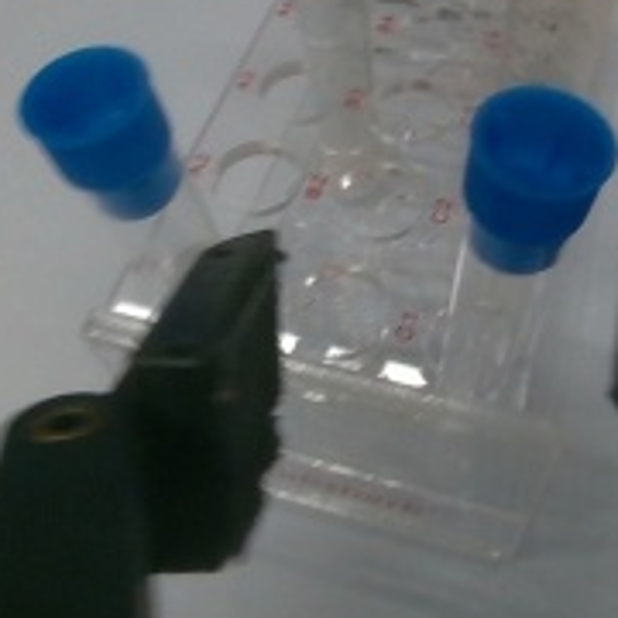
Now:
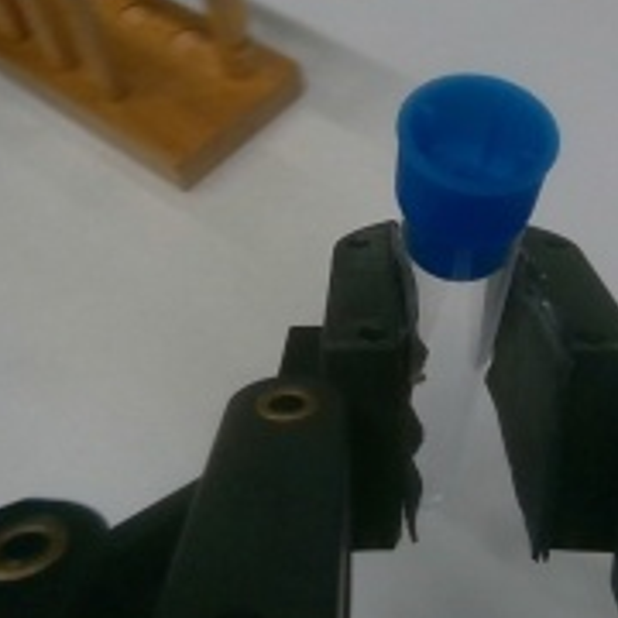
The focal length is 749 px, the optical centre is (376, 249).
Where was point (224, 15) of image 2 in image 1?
out of view
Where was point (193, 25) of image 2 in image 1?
out of view
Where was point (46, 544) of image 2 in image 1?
on the gripper
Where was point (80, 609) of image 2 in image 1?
on the gripper
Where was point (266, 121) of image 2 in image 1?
out of view
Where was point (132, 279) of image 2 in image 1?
out of view
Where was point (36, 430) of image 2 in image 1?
out of view
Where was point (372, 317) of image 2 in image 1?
on the gripper
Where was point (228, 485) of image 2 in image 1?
on the gripper
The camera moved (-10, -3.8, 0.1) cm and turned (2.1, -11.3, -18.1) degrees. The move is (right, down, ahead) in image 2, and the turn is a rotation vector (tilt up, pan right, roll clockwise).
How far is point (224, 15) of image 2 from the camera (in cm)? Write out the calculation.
Same point in image 1: out of view, so can't triangulate
Estimated depth: about 26.1 cm
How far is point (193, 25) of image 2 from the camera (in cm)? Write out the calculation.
Same point in image 1: out of view, so can't triangulate
Estimated depth: about 30.1 cm
